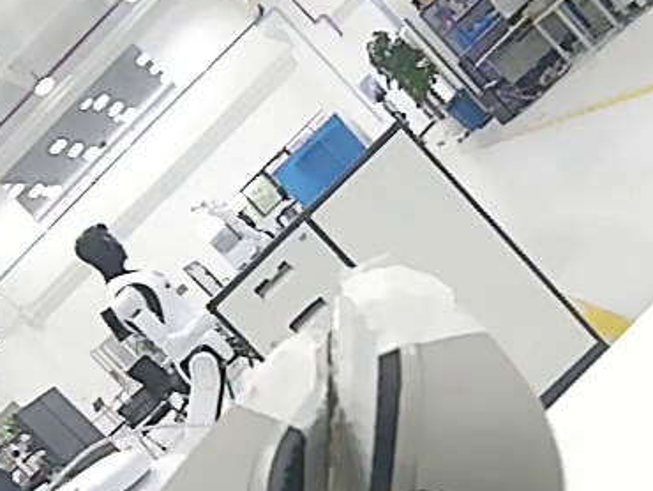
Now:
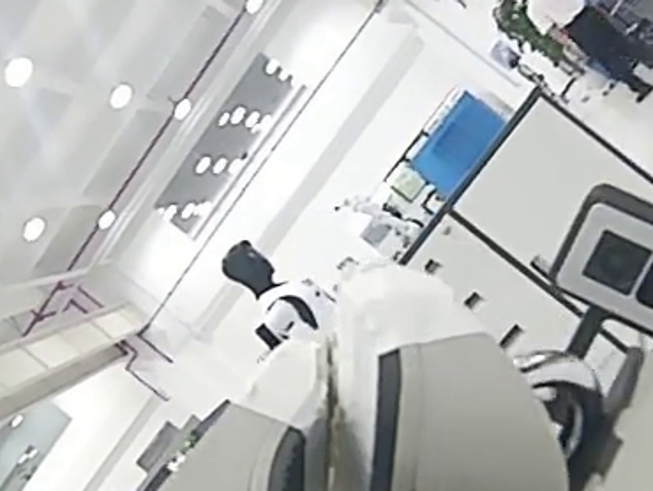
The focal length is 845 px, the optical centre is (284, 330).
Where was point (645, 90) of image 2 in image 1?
[495, 142]
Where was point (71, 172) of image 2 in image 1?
out of view
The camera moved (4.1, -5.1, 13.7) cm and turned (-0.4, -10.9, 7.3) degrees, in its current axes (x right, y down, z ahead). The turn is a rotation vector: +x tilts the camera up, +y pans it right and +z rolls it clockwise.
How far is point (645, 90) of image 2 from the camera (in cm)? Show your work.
Same point in image 1: (495, 142)
Lens distortion: small
Without the rotation = (495, 142) rotated by (0.4, 10.9, -7.3) degrees = (648, 85)
Disparity in y = 85 - 90 = -5 px, too small to triangulate
Estimated depth: about 568.9 cm
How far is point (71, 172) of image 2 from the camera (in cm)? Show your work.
Same point in image 1: out of view, so can't triangulate
Estimated depth: about 628.1 cm
